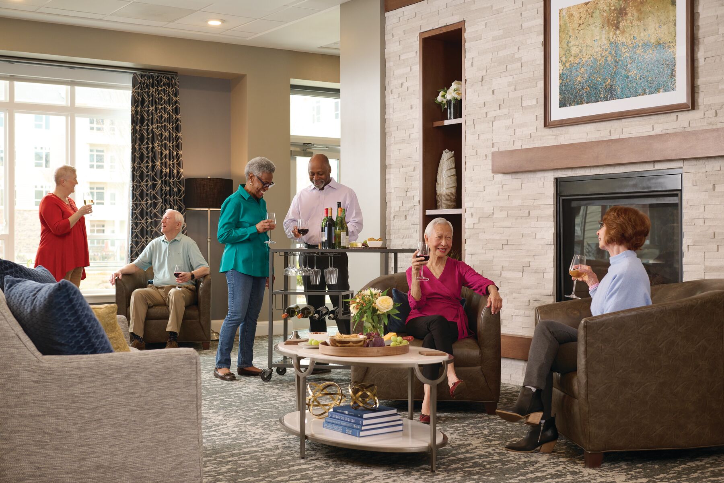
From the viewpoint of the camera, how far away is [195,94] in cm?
805

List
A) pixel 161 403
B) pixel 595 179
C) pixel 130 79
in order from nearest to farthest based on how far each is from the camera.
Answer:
1. pixel 161 403
2. pixel 595 179
3. pixel 130 79

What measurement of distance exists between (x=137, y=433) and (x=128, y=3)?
527cm

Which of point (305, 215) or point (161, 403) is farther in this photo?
point (305, 215)

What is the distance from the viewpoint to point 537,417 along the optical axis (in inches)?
129

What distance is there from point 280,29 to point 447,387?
15.1ft

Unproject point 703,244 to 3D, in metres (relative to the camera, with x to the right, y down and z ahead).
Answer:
(1.93, 0.01, 4.05)

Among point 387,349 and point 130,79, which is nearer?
point 387,349

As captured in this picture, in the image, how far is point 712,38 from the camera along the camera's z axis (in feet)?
13.3

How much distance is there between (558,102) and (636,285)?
1970mm

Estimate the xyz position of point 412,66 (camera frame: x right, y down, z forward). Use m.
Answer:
(0.42, -1.46, 5.98)

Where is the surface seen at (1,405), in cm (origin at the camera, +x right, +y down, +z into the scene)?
(-100, 45, 198)

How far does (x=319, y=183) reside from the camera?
5391 mm

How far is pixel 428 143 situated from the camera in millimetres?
5898

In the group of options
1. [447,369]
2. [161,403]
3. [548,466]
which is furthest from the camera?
[447,369]

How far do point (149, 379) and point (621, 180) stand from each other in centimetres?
338

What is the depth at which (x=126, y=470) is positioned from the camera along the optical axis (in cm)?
208

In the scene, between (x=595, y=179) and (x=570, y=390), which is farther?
(x=595, y=179)

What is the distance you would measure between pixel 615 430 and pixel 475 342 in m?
1.16

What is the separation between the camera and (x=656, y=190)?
432 centimetres

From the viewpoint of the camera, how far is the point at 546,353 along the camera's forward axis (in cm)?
329

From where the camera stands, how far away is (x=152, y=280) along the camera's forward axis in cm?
679

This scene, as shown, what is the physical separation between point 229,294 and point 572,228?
96.5 inches
